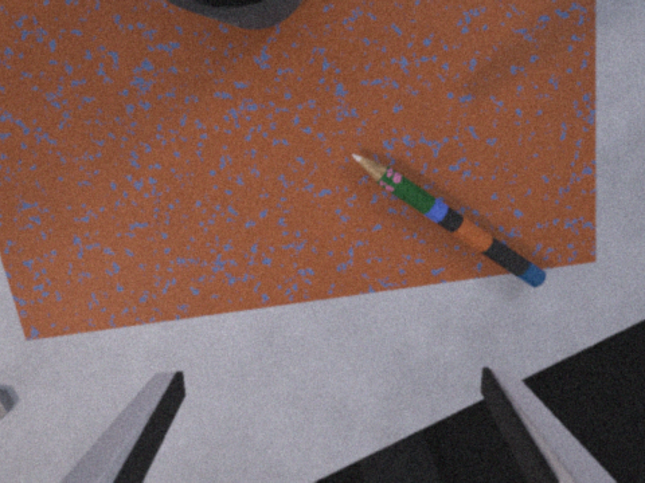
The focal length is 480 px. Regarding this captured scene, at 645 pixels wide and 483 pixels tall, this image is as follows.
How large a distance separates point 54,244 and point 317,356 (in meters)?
0.156

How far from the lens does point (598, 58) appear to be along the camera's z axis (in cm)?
24.1

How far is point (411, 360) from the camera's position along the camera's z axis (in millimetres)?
277

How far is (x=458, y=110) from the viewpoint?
0.802ft

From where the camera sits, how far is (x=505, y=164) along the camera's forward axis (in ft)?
0.825

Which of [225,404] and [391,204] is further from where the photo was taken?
[225,404]

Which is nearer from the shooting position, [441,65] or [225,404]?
[441,65]

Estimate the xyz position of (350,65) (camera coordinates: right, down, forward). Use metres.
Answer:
(0.014, -0.088, 0.238)

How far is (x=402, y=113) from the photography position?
24.4cm

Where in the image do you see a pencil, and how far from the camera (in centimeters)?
(453, 222), 24.8 centimeters

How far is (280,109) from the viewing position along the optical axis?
0.242 m

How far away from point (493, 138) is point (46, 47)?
228 mm

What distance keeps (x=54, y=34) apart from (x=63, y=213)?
0.089 meters

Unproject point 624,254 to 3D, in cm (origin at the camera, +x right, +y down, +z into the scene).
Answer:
(16.8, 0.7, 26.5)

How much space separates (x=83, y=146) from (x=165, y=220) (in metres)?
0.055

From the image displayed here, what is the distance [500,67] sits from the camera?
24.0 centimetres

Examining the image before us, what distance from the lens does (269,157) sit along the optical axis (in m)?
0.247
